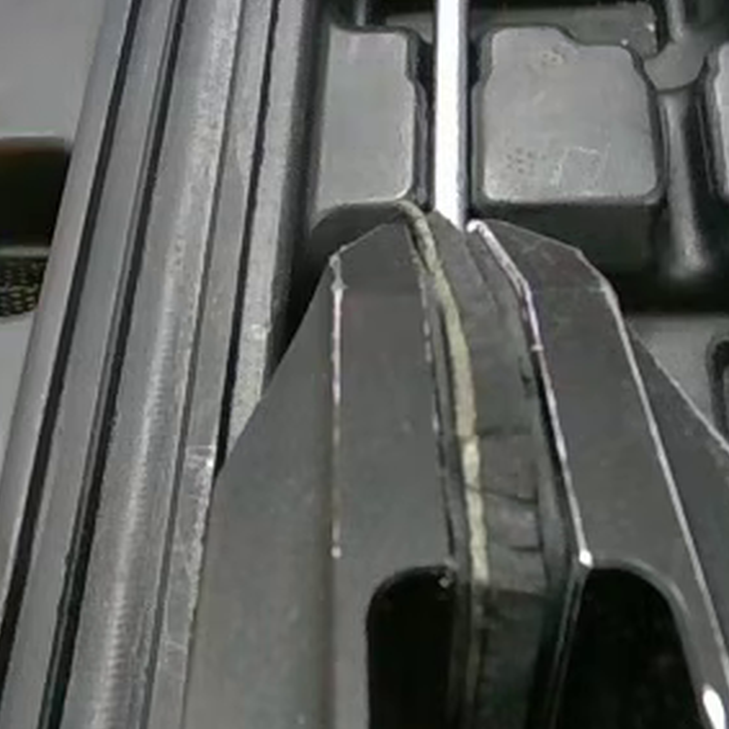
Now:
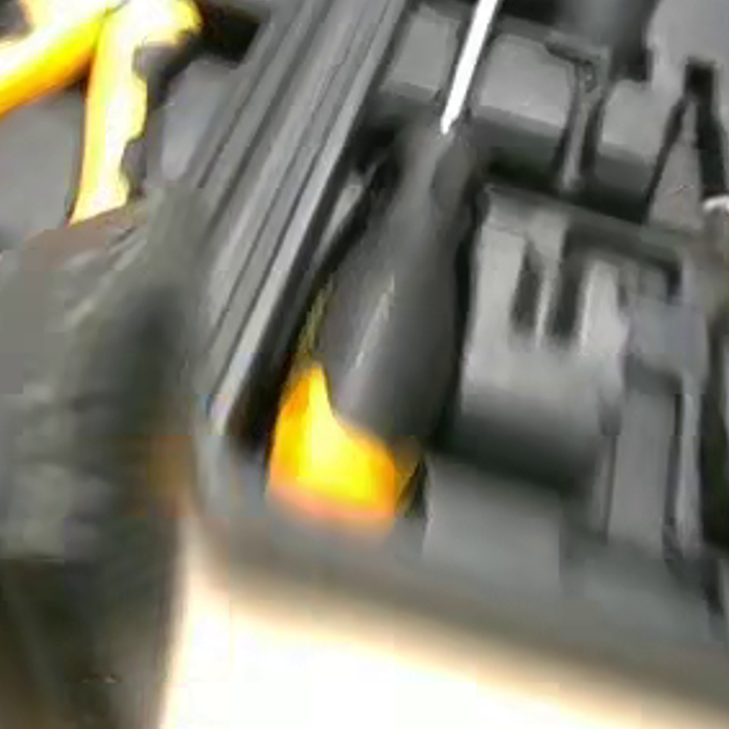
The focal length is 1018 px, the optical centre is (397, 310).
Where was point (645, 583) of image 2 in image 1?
out of view
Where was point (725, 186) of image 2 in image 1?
out of view
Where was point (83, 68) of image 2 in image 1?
out of view
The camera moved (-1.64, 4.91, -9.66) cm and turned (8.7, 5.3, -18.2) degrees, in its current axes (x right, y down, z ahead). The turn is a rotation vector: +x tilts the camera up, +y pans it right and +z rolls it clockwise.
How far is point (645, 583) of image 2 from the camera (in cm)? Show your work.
Same point in image 1: out of view, so can't triangulate
Depth ≈ 16.9 cm
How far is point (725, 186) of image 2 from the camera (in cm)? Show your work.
Same point in image 1: out of view, so can't triangulate
Depth ≈ 21.0 cm
